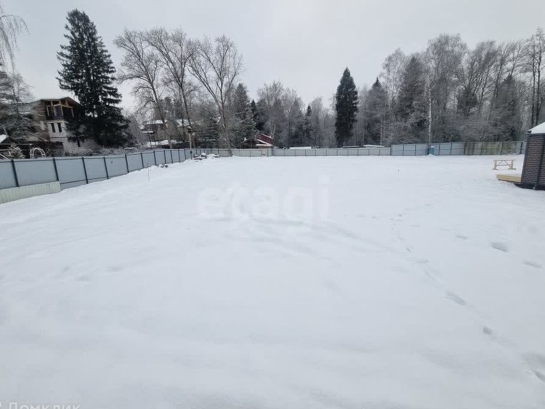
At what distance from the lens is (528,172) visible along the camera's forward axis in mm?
9528

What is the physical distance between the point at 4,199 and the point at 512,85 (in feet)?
150

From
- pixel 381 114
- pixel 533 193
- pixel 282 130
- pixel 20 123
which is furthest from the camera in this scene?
pixel 282 130

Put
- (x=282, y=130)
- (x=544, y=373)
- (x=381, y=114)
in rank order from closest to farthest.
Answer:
(x=544, y=373), (x=381, y=114), (x=282, y=130)

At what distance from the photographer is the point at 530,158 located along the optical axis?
9476 mm

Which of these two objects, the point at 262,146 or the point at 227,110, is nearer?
the point at 227,110

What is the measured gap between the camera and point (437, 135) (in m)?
33.1

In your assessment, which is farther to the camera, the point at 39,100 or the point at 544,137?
the point at 39,100

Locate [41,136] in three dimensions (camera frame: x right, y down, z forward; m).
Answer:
(-27.90, -8.11, 26.77)

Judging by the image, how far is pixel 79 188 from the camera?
10.6 metres

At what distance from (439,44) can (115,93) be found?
4007cm

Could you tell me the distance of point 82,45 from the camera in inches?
1030

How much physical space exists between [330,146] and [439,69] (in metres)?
23.1

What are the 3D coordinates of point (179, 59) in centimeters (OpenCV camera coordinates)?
(-1163, -1791, 2826)

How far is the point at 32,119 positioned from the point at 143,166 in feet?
65.5

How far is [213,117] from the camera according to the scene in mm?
36372

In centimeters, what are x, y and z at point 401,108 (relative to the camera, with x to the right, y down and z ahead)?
(1868, -1383, 3458)

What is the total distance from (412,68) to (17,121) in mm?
46901

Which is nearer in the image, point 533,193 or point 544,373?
point 544,373

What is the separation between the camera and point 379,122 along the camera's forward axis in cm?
4222

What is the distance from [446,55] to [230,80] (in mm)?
26921

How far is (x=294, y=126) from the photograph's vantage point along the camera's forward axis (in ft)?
161

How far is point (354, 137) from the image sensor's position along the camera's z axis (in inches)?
1876
